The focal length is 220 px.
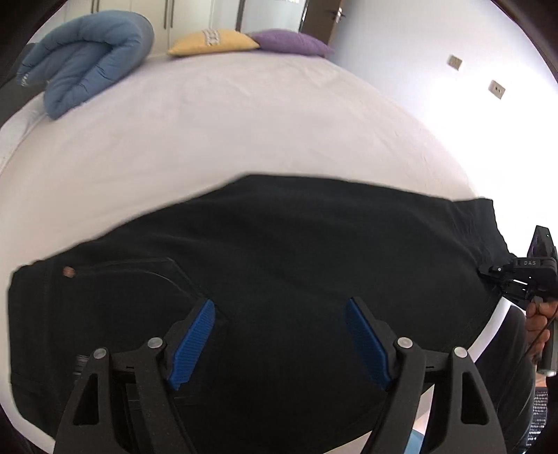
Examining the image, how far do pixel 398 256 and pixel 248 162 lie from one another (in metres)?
0.207

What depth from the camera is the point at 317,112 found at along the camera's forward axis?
0.370 metres

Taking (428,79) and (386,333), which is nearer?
(386,333)

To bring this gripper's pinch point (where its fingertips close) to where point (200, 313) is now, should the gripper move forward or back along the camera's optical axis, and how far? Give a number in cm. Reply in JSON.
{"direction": "back", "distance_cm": 4.0}

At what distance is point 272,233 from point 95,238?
0.189 metres

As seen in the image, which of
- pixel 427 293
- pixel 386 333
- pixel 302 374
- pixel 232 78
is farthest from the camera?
pixel 232 78

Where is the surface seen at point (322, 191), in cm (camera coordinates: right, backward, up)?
(4.7, -23.8, 5.3)

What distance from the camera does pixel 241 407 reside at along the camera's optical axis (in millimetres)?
116

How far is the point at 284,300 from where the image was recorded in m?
0.162

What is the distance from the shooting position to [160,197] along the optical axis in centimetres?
20.8

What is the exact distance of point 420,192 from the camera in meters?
0.279

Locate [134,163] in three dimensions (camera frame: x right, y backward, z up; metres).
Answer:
(-0.198, -0.232, 0.100)

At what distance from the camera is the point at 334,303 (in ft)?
0.552

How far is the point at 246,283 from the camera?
165 mm

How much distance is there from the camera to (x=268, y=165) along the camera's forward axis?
257 millimetres

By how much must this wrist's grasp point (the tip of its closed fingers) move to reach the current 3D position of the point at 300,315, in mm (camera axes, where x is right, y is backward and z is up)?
(15, -28, -25)

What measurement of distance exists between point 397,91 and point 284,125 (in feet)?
6.402

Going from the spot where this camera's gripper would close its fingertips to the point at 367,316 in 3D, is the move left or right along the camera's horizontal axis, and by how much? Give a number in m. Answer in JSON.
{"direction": "right", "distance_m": 0.040}

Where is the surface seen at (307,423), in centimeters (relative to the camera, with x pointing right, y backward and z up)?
(1.9, -11.5, -13.6)

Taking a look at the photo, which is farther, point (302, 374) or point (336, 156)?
point (336, 156)

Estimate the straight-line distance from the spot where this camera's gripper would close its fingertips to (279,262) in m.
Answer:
0.049

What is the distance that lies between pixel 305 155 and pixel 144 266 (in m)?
0.236

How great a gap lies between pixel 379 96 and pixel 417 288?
0.646m

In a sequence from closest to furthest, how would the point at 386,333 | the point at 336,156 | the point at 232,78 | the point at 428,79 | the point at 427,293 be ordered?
the point at 386,333
the point at 427,293
the point at 336,156
the point at 232,78
the point at 428,79

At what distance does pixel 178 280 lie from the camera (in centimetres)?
15.8

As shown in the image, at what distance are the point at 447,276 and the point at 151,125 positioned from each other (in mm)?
496

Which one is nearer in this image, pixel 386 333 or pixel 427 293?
pixel 386 333
